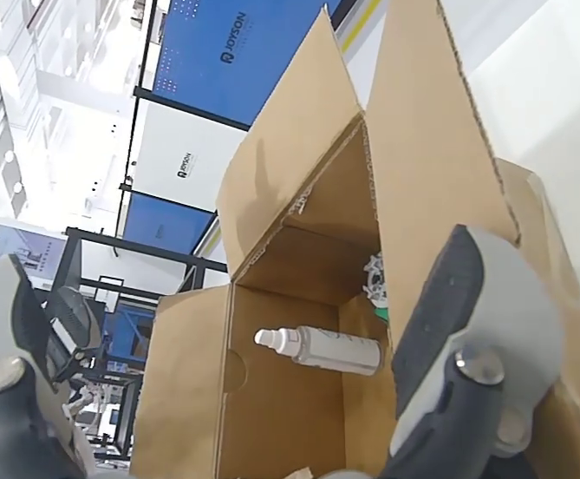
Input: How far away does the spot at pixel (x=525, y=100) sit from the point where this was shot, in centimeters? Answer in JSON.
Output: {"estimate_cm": 37.3}
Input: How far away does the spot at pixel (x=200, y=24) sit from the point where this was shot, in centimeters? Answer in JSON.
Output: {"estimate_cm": 239.1}
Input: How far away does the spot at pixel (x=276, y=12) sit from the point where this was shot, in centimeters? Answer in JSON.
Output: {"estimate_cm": 234.6}
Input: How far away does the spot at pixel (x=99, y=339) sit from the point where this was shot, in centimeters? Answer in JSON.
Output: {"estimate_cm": 34.1}
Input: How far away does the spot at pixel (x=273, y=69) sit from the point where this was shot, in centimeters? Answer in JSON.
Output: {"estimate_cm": 270.0}
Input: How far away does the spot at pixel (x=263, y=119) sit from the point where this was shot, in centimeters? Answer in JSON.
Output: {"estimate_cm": 44.2}
